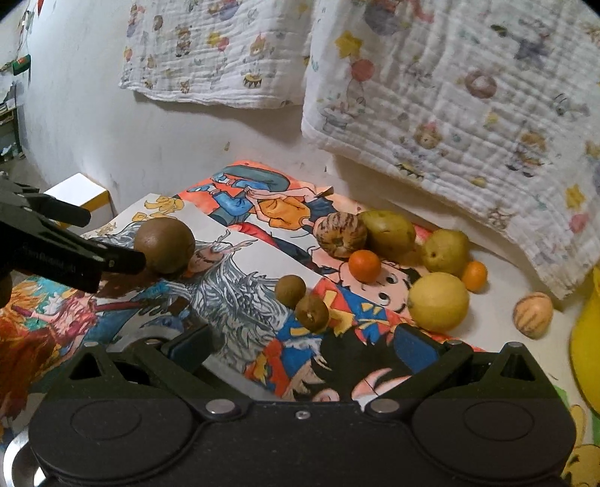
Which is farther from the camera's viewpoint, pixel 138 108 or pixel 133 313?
pixel 138 108

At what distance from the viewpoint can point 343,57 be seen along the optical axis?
0.229m

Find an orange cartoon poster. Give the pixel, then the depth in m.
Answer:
(263, 194), 0.380 m

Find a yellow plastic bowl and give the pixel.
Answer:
(587,337)

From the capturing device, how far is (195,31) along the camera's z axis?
1.097 feet

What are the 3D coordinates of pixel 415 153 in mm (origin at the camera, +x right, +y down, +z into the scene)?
(128, -121, 287)

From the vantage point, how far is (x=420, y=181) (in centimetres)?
29.6

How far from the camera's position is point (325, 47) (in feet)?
0.749

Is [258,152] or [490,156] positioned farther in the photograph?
[258,152]

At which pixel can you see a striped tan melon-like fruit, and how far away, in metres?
(340, 233), 0.285 metres

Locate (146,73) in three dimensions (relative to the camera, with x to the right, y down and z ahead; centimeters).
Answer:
(-33.5, -39.4, 42.9)

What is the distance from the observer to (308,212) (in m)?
0.369

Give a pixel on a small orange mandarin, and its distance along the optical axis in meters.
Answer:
(365, 265), 0.274 meters

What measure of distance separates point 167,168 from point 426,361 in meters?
0.649

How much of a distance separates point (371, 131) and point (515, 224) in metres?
0.204

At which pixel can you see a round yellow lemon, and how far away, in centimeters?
(438, 302), 22.0 centimeters

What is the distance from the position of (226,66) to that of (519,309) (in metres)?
0.526

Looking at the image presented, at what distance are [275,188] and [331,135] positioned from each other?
0.139 metres

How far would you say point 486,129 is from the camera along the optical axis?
0.768 feet

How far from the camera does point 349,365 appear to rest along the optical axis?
0.209 meters

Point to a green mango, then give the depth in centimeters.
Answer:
[388, 233], 29.3 centimeters

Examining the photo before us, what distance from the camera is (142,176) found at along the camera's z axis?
644 mm

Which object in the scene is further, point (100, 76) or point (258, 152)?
point (100, 76)
